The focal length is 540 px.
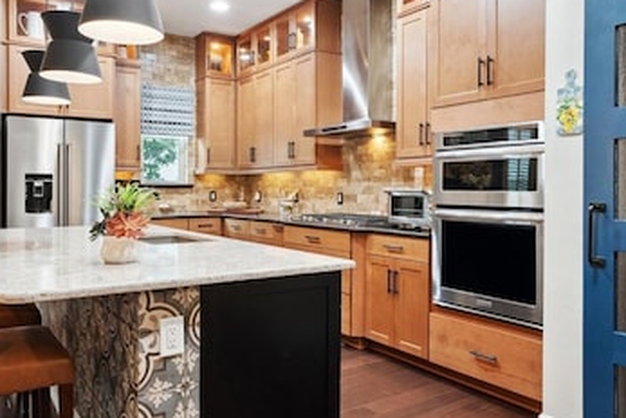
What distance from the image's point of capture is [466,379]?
330 centimetres

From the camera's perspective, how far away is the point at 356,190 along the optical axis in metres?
5.13

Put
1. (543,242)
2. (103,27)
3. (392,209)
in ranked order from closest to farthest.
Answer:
(103,27), (543,242), (392,209)

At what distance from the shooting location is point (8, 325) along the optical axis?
8.57 feet

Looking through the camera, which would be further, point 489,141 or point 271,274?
point 489,141

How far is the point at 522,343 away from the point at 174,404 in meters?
1.89

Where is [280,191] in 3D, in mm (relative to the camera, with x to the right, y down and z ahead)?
(-379, -205, 6173)

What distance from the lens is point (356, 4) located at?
4535 mm

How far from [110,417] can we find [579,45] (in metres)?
2.49

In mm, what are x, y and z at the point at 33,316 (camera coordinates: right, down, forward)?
(-1392, 530, 2660)

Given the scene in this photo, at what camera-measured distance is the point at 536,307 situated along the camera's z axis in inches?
111

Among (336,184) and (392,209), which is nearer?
(392,209)

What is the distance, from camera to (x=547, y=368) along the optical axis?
2635mm

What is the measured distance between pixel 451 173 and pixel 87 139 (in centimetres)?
338

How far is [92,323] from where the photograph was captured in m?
2.17

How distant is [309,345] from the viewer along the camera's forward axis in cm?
212

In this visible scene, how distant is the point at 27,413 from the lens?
2686 millimetres

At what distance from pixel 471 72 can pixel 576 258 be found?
127cm

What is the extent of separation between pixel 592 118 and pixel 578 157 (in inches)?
7.7

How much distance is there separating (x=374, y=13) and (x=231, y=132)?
2.45 metres

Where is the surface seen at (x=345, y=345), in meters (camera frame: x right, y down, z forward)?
(0.25, 1.06, 4.25)

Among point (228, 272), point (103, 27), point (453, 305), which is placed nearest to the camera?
point (228, 272)

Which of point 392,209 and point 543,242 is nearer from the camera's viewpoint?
point 543,242
